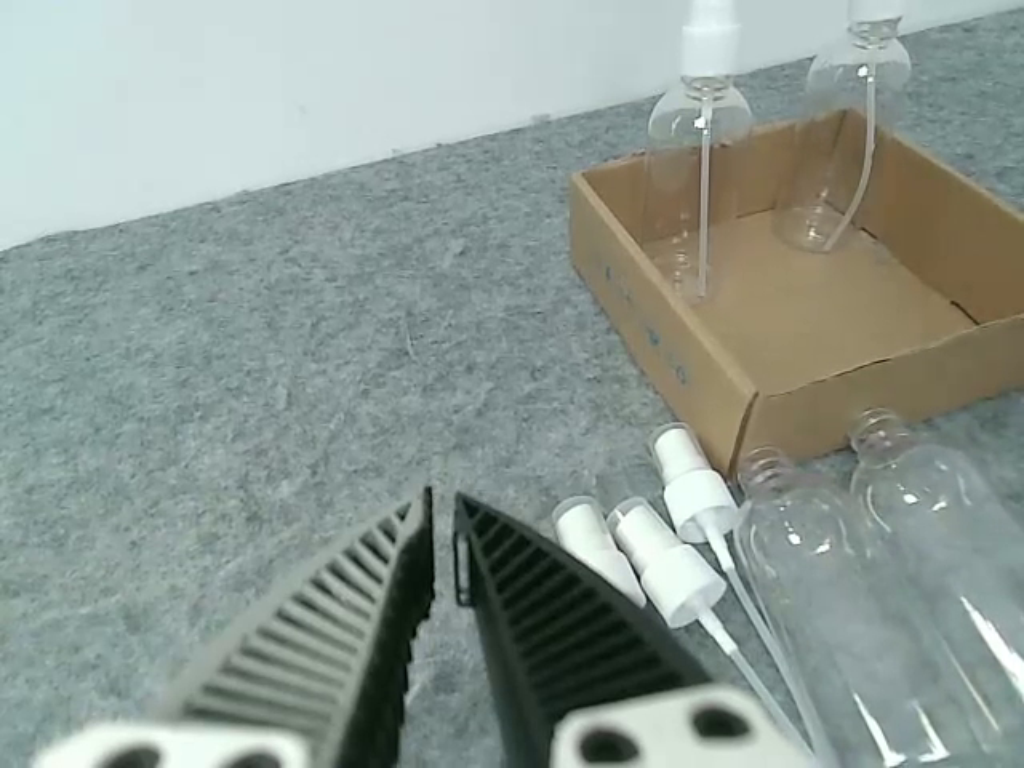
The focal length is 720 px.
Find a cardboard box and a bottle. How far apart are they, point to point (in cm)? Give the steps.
Cardboard box: at (805, 340), depth ≈ 36.7 cm
Bottle: at (698, 124), depth ≈ 33.7 cm
Difference across the image ≈ 11.6 cm
Depth difference = 36.7 − 33.7 = 3.0 cm
Total distance = √(difference across the image² + depth difference²) = √(11.6² + 3.0²) = 12.0 cm
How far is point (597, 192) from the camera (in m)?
0.39
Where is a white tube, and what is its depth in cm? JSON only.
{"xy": [872, 108], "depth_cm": 37.5}
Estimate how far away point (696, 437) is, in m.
0.32
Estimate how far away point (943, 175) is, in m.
0.36
